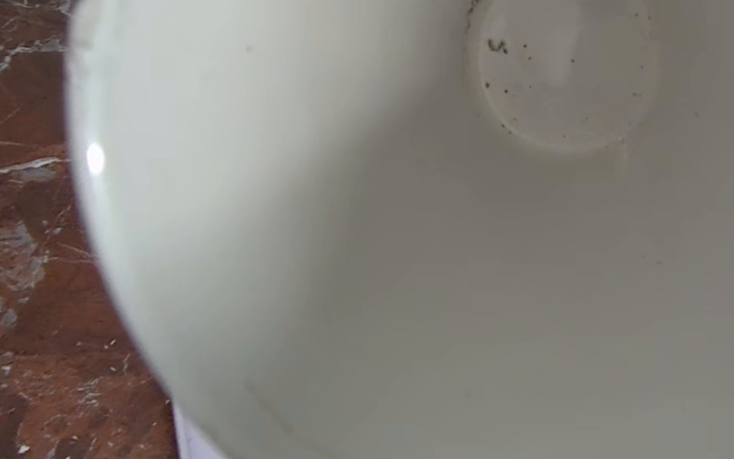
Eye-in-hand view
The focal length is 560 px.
Point (31, 337) appears at a camera distance of 29 cm.
Point (42, 144) appears at a camera distance of 30 cm.
Point (53, 324) appears at a camera distance of 29 cm.
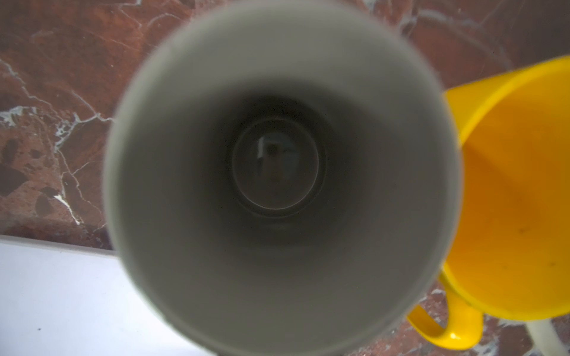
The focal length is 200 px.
Point (121, 82) appears at a camera distance of 15 cm.
Point (476, 95) appears at a camera distance of 6 cm.
Point (101, 240) appears at a camera distance of 16 cm.
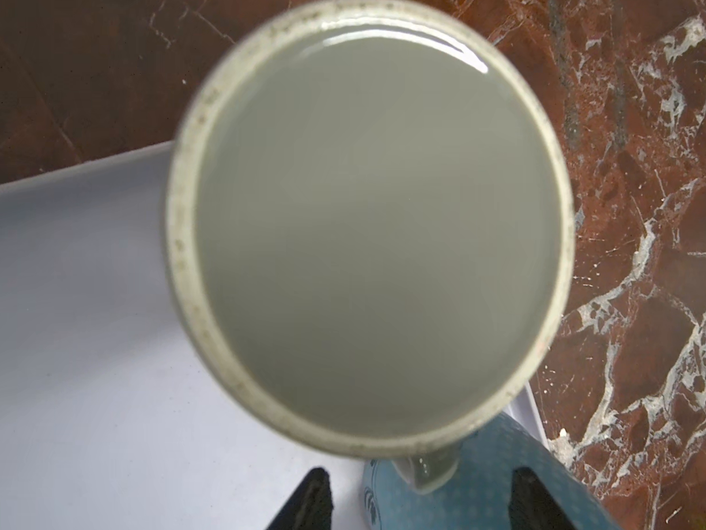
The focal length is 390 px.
Point (663, 38) appears at a camera distance of 23 cm.
Point (691, 78) appears at a camera distance of 24 cm.
Point (307, 56) appears at a camera distance of 6 cm.
